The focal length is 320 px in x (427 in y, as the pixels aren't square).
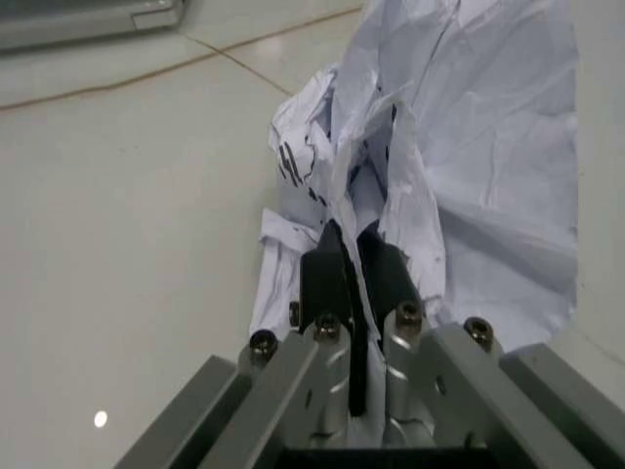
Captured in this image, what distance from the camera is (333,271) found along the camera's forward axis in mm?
111

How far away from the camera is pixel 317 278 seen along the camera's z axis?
0.356 ft

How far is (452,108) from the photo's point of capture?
0.14m

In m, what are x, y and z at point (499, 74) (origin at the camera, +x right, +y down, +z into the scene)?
(0.083, -0.053, 0.136)

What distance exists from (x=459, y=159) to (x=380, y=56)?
0.05 metres

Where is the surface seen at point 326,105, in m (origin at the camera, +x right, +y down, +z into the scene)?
(0.009, -0.048, 0.152)

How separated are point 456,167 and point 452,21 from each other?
4.7 cm

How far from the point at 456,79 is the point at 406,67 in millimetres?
24

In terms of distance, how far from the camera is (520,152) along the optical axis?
5.37 inches

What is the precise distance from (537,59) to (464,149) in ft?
0.12

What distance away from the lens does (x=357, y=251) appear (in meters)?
0.12

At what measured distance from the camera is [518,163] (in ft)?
0.45

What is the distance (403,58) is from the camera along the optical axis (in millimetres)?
135

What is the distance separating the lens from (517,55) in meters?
0.13

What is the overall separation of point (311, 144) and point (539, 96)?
9.9 centimetres

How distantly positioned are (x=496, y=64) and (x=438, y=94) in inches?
0.97

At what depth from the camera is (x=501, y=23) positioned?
0.13 m

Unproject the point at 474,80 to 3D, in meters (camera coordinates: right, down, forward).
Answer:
(0.073, -0.052, 0.139)
